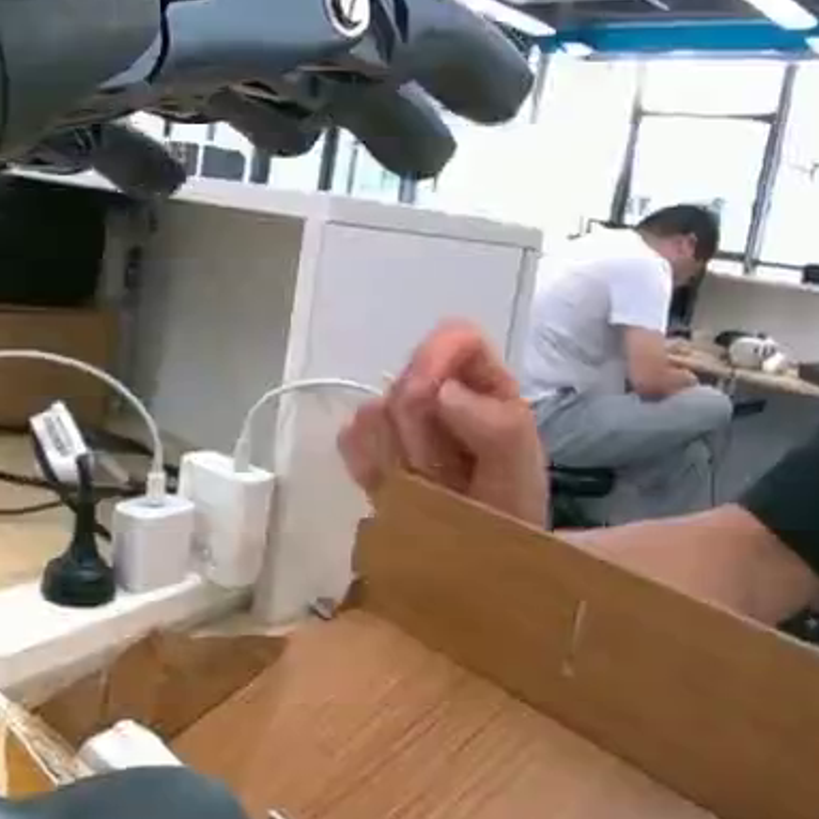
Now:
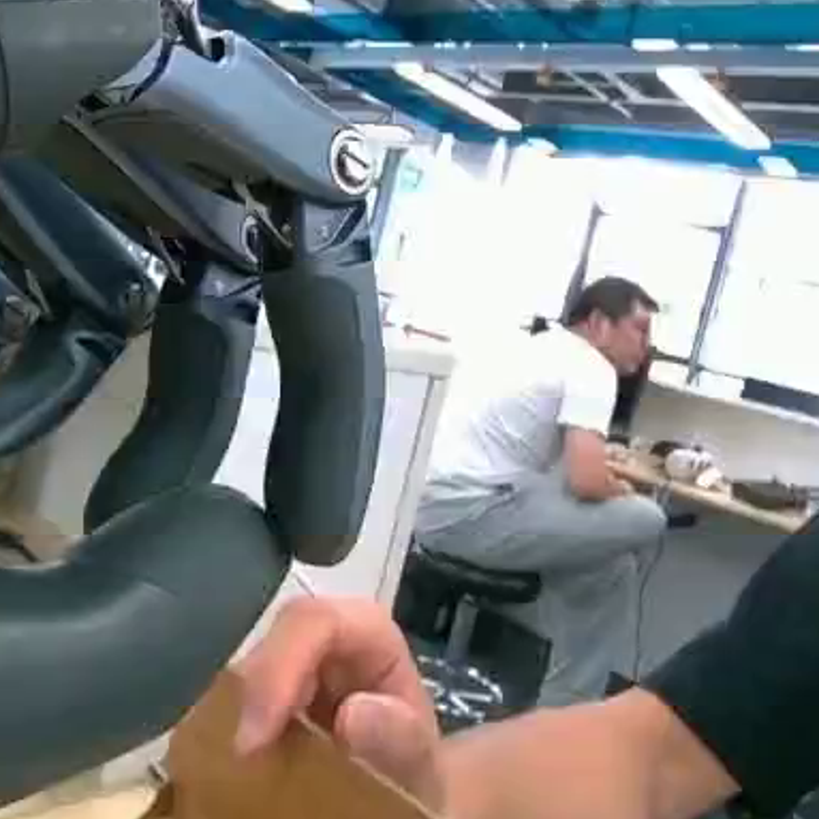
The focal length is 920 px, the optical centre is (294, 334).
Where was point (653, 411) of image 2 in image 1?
[712, 306]
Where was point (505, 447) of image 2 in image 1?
[559, 347]
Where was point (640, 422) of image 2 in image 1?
[699, 318]
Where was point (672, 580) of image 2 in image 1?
[743, 466]
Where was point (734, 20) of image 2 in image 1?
out of view
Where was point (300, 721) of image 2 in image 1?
[460, 498]
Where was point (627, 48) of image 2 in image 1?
out of view
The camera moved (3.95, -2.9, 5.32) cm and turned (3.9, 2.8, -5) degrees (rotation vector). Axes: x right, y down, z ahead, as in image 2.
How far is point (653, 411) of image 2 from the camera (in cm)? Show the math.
Same point in image 1: (712, 306)
Lens distortion: small
Without the rotation = (712, 306) rotated by (-3.9, -2.8, 5) degrees = (658, 402)
Parallax in y = 402 - 411 = -9 px, too small to triangulate
Estimated depth ~ 251.5 cm
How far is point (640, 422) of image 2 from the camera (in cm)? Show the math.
Same point in image 1: (699, 318)
Lens distortion: small
Without the rotation = (699, 318) rotated by (-3.9, -2.8, 5) degrees = (645, 413)
Parallax in y = 413 - 422 = -9 px, too small to triangulate
Estimated depth ~ 252.3 cm
